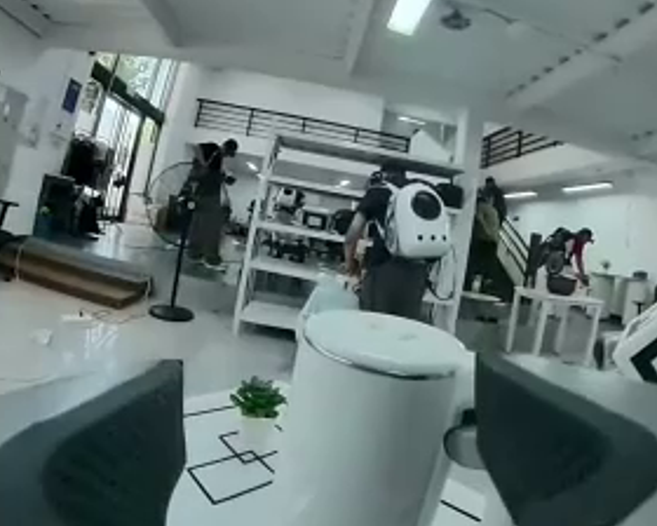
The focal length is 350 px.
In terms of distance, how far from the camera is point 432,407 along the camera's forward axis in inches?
8.82

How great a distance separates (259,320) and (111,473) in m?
3.176

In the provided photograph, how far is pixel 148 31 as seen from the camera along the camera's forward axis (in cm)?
306.3

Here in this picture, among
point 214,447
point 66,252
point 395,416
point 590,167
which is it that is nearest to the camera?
point 395,416

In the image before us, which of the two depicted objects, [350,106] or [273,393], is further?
[350,106]

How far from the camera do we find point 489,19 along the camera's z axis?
85.41 inches

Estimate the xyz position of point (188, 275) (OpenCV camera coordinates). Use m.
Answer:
(-1.819, 0.201, 4.507)

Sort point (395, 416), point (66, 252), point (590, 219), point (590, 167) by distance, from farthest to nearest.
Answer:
1. point (590, 219)
2. point (590, 167)
3. point (66, 252)
4. point (395, 416)

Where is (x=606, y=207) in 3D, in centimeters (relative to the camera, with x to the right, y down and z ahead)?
(437.1, -71.2, 464.2)

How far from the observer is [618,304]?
467.1 centimetres

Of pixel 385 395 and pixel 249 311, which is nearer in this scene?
pixel 385 395

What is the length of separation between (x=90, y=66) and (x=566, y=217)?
7.675 metres

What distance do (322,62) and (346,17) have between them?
83.0 cm

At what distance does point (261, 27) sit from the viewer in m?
2.874

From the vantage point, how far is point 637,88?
2433mm

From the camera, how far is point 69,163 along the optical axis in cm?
419.1

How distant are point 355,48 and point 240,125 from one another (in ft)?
7.354

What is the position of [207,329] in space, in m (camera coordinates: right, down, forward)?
(-1.053, 0.604, 3.061)

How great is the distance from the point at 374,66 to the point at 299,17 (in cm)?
106.0

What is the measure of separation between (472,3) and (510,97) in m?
1.720

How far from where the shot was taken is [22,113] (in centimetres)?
286.0

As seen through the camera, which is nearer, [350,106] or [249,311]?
[249,311]

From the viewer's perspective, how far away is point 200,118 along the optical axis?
175.04 inches
